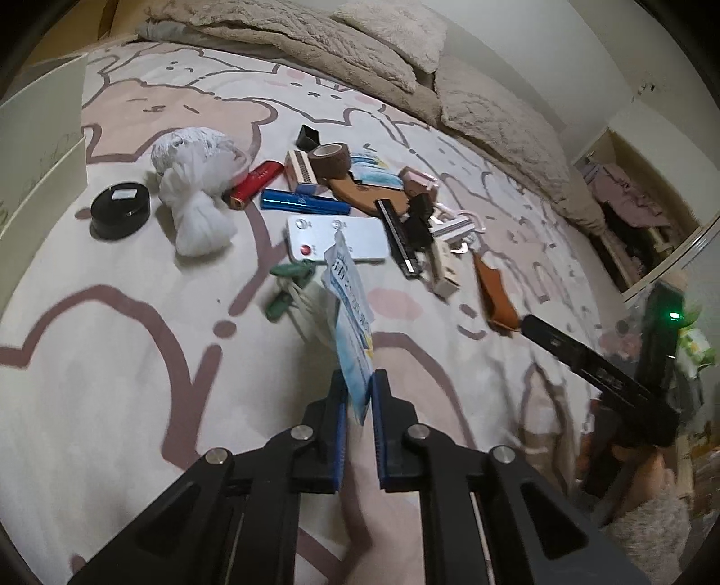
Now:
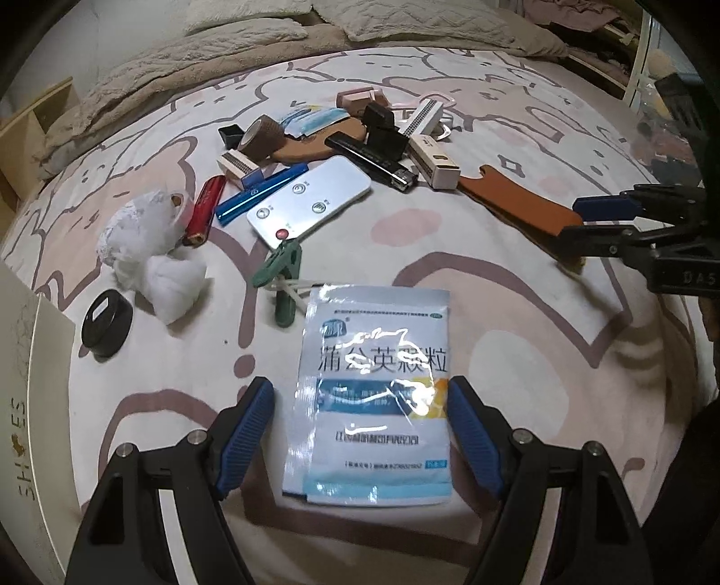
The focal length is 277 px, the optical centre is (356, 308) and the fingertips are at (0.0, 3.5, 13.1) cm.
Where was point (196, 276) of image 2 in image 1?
[226, 234]
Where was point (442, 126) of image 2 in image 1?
[462, 243]
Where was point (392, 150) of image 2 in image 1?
[416, 239]
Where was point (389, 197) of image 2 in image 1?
[394, 274]
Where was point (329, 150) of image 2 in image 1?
[373, 209]
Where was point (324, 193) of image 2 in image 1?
[353, 240]
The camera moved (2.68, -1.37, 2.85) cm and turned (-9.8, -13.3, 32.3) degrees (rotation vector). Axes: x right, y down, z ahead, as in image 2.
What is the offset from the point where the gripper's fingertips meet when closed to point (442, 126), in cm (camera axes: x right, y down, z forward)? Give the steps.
Match in image 1: (462, 243)
Lens distortion: too large to triangulate
Depth ≈ 21.6 cm
Right of the camera ≈ 8.3 cm
Down from the camera ≈ -17.6 cm
Offset = (right, down, depth) - fingertips = (8.3, -17.6, 21.6) - (0.0, 3.5, 13.1) = (8.3, -21.1, 8.5) cm
Between the fingers? no
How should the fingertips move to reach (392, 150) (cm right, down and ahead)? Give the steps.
Match in image 1: (416, 239)
Lens distortion: too large to triangulate
Depth ≈ 19.1 cm
Right of the camera ≈ 2.8 cm
Down from the camera ≈ -12.5 cm
Offset = (right, down, depth) - fingertips = (2.8, -12.5, 19.1) - (0.0, 3.5, 13.1) = (2.8, -16.0, 6.0) cm
Between the fingers? no
